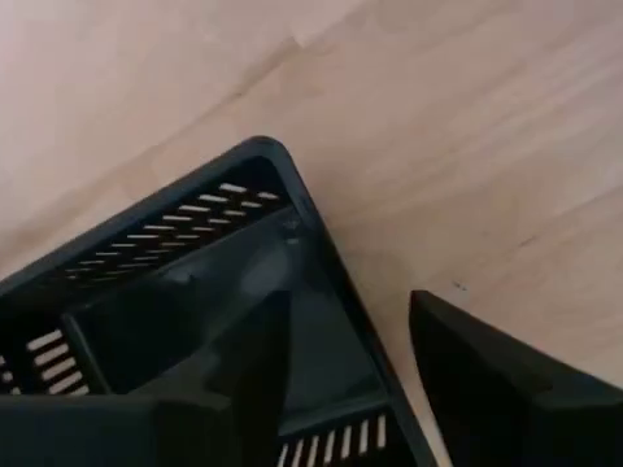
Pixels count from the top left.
In the camera picture, the jaws need to travel toward the basket at (148, 323) by going down.
To be level with the basket at (148, 323), the gripper must still advance 6.3 centimeters.
Relative to the end effector, the basket at (148, 323) falls on the left.
